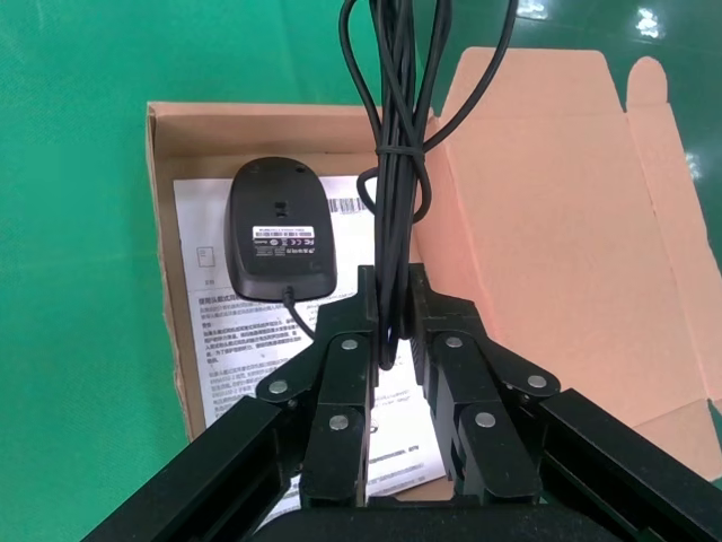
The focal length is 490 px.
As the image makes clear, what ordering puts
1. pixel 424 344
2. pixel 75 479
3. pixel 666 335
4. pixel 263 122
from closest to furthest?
pixel 424 344 → pixel 75 479 → pixel 263 122 → pixel 666 335

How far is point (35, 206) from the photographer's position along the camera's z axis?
26.1cm

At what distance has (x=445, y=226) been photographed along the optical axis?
13.03 inches

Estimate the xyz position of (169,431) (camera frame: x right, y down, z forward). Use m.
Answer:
(-0.103, 0.086, 0.262)

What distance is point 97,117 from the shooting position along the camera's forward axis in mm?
285

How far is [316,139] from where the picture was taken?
1.054 ft

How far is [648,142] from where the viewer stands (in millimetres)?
408

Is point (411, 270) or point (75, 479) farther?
point (75, 479)

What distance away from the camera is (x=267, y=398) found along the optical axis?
0.097m

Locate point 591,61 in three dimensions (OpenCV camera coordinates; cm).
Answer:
(18.7, -16.9, 39.7)

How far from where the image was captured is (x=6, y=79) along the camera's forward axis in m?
0.268

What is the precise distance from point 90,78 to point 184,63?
0.184ft

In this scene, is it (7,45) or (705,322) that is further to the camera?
(705,322)

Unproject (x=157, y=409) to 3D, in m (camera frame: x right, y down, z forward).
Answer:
(-0.109, 0.074, 0.263)

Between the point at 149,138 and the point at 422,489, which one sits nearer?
the point at 149,138

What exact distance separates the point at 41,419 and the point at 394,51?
241 mm

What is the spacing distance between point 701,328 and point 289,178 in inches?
13.71

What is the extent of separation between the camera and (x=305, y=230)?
11.06 inches

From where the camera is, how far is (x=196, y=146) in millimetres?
295

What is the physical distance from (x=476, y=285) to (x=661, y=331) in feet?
0.548

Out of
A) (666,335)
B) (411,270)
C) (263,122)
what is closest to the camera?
(411,270)

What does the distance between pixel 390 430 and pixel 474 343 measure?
0.219 metres

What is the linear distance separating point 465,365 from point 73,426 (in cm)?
22.7
